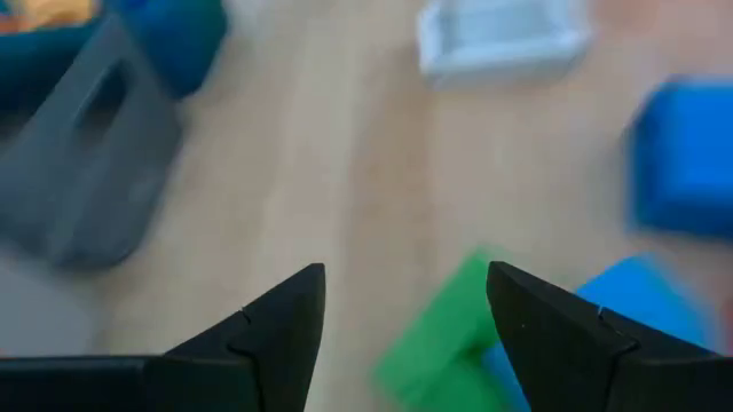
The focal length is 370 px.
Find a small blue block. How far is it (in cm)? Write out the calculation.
Location: (683, 127)
Edges: (681, 81), (681, 230)
Apparent size = 230 - 81 = 149 px
Physical size: about 6.7 cm
Depth = focal length * physical size / apparent size = 370 * 6.7 / 149 = 16.6 cm
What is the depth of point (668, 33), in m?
0.226
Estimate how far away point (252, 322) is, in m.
0.069
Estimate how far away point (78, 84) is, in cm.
16.5
